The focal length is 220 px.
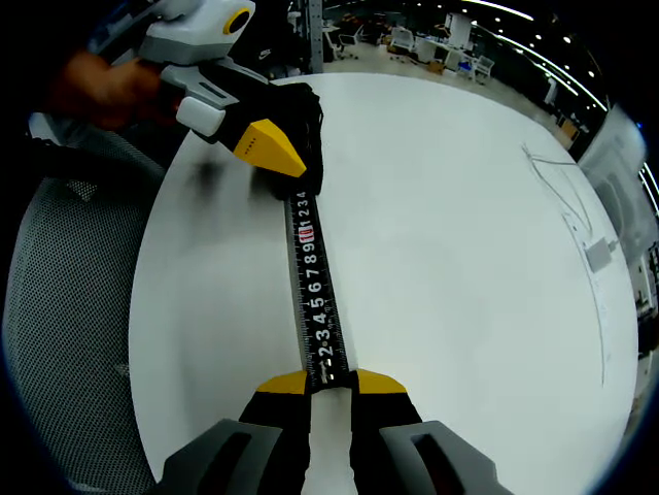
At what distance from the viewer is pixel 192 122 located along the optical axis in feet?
0.33

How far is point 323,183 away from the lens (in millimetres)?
180

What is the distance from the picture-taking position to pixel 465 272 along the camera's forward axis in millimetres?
145

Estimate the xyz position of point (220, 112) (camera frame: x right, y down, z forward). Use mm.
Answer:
(-72, -96, 103)

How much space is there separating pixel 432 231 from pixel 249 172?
0.17 metres

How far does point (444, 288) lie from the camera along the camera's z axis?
14.1 cm

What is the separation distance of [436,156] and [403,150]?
0.04 meters

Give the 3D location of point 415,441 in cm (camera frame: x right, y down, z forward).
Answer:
(2.5, 5.4, 4.5)

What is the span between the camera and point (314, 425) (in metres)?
0.11

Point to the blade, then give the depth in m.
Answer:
(314, 290), 0.122 m

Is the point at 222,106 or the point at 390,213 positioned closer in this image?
the point at 222,106

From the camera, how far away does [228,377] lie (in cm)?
11.9

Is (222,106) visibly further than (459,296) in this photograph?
No

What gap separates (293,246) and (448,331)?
0.12m

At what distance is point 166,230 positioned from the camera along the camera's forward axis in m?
0.17

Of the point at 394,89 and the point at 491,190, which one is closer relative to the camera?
the point at 491,190

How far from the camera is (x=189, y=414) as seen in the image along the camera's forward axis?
0.10 metres

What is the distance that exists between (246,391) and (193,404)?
49 mm
